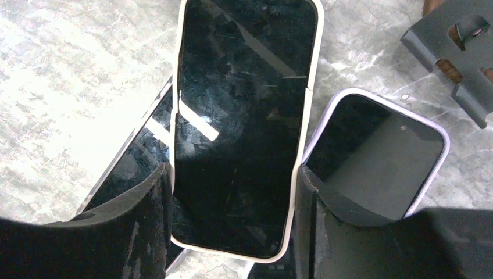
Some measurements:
Sweeping your eyes across the image from left to right, which do you reach first, the purple-cased phone at [378, 157] or the cream-cased phone at [244, 116]? Answer: the cream-cased phone
If the purple-cased phone at [378, 157] slid steadily leftward across the picture while the cream-cased phone at [244, 116] stayed put, would their side-to-side gap shrink at first? Answer: yes
